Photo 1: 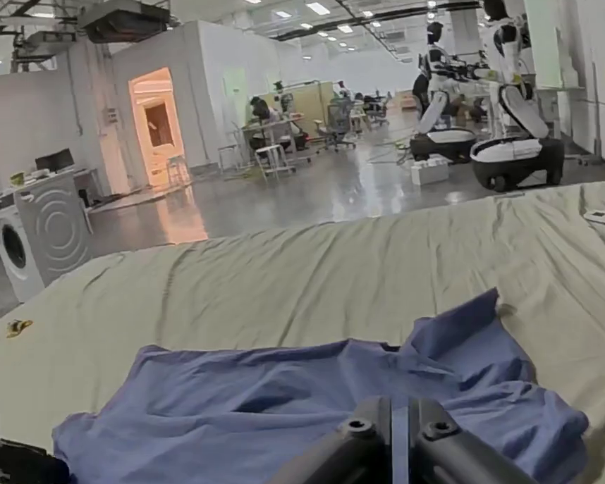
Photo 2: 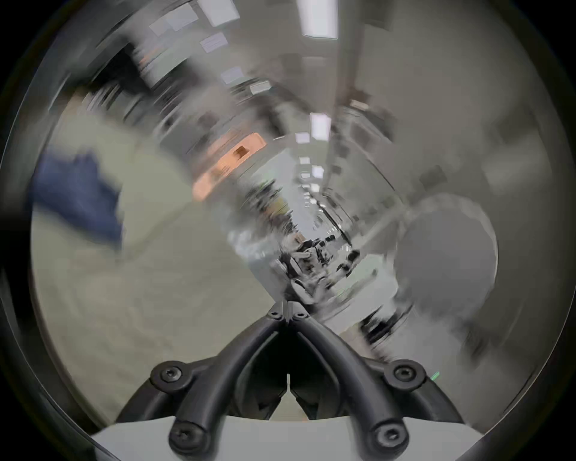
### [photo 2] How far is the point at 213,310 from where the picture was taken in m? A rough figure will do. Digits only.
0.6

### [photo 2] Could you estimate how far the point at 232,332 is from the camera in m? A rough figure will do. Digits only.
0.6

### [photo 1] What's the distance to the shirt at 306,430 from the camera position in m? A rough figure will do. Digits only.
0.4

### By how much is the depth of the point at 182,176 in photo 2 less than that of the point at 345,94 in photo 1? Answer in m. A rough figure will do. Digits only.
6.1

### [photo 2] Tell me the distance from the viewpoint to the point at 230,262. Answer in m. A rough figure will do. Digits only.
1.0

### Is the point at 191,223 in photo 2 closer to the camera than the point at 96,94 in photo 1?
Yes.

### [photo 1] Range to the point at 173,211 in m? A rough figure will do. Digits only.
5.2

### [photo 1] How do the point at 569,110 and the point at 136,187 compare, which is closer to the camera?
point at 569,110

